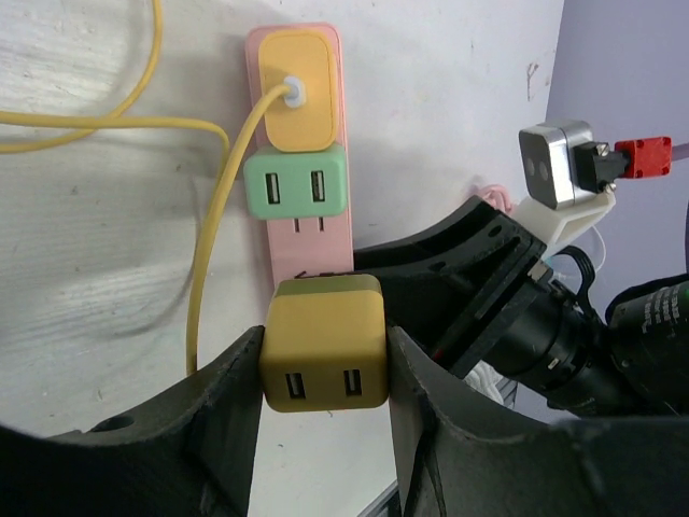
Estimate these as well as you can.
Given the spot at pixel (661, 379) and the green adapter seen at (296, 185), the farther one from the lens is the spot at pixel (661, 379).
Of the two, the yellow adapter seen at (294, 92) and the spot at pixel (550, 352), the one nearest the camera is the yellow adapter seen at (294, 92).
The scene depth at the spot at pixel (448, 201) is 40.7 cm.
The spot at pixel (40, 84) sits 14.7 cm from the camera.
The camera sees the spot at pixel (430, 219) at a depth of 38.4 cm.
The estimated depth of the spot at pixel (298, 379) from the camera is 12.9 cm.
The photo places the spot at pixel (201, 79) at a depth of 19.3 cm.
